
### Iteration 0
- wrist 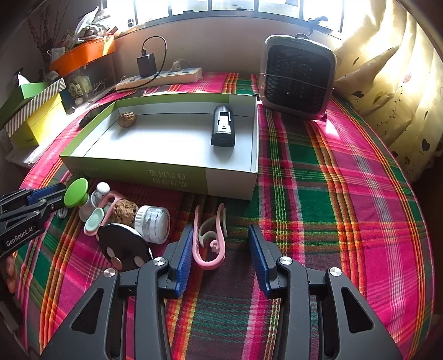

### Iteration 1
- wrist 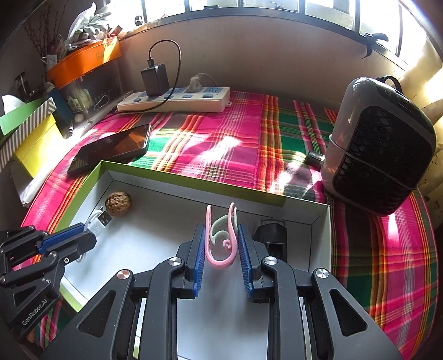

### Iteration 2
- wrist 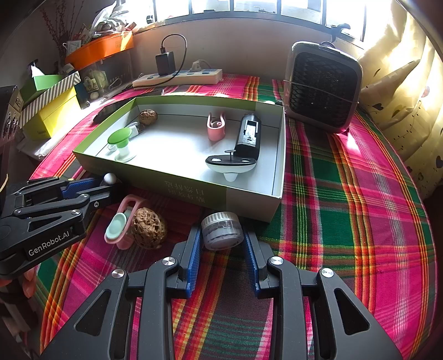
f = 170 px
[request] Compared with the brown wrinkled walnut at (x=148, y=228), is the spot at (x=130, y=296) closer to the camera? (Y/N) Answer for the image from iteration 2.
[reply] Y.
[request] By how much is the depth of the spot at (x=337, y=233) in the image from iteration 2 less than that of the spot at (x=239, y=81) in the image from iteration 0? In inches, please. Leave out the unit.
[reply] 9.5
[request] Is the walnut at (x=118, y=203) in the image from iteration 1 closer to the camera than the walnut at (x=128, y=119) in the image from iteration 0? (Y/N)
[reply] Y.
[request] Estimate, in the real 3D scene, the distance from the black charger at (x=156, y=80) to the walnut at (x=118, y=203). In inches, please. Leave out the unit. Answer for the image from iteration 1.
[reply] 10.4
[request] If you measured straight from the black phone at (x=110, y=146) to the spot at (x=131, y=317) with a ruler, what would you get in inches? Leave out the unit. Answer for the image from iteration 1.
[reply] 10.0
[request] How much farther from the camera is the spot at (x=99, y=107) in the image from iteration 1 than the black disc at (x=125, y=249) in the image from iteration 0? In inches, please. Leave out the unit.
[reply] 11.1
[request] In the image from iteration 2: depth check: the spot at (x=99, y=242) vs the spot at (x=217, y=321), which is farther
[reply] spot at (x=99, y=242)
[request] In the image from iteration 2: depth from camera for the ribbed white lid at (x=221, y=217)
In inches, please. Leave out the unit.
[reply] 4.3
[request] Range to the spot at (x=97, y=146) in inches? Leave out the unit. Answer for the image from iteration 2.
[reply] 7.6
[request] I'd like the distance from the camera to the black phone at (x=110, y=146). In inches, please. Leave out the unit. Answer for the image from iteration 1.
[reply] 8.9
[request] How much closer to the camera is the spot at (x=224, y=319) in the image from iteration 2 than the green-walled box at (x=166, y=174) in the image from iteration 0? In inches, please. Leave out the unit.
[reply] 1.8
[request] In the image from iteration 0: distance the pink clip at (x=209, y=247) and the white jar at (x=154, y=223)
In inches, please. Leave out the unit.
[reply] 1.7
